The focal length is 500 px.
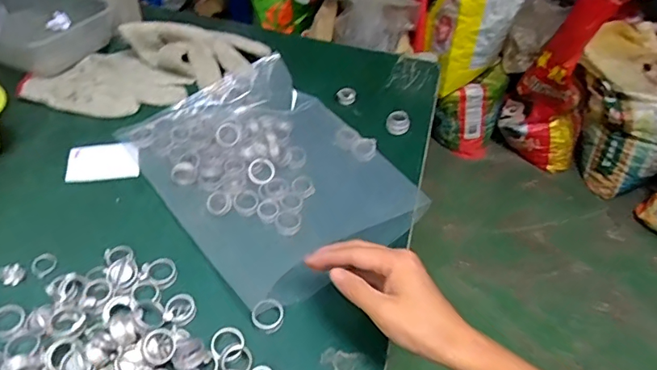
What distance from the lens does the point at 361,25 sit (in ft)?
4.920

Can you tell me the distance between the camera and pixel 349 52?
762 mm

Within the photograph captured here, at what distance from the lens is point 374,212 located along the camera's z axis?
1.587ft

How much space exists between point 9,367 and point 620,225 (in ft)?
5.495

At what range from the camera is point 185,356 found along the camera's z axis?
39.0 cm

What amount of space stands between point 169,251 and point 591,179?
160.6 centimetres

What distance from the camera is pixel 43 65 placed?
62.4 cm

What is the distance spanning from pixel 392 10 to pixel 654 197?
3.326ft

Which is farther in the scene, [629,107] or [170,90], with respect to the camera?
[629,107]

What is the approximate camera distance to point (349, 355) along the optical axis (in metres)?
0.418

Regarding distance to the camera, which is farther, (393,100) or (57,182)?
(393,100)

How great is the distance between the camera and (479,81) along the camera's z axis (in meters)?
1.702

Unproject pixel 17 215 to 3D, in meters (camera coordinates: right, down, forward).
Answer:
(-0.310, 0.030, 0.493)

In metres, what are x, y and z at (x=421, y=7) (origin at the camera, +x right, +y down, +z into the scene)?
(0.290, -0.550, 1.539)

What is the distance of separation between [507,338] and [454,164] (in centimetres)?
67.4

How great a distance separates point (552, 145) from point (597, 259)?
457mm

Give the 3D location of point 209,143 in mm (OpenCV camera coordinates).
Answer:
(-132, -46, 550)

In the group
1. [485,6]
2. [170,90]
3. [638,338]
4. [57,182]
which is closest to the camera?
[57,182]

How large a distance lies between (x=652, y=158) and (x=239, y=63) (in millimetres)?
1455

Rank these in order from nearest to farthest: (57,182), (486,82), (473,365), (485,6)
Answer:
1. (473,365)
2. (57,182)
3. (485,6)
4. (486,82)

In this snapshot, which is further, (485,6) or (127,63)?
(485,6)

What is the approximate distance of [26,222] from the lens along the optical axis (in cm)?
48.8

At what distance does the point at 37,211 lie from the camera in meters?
0.499
